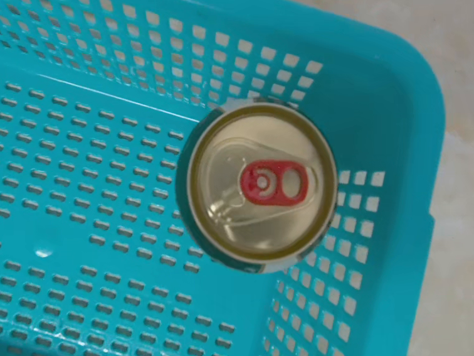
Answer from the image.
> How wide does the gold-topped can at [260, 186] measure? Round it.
~6 cm
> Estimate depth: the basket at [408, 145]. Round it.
~17 cm
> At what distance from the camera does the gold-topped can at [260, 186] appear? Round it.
~15 cm
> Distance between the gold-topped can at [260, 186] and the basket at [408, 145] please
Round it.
~7 cm
